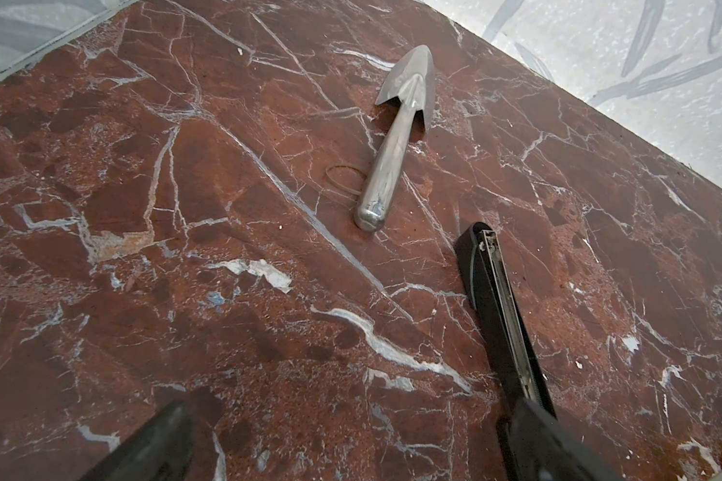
Q: how far are the fingertips from the grey metal trowel?
Answer:
31.5 cm.
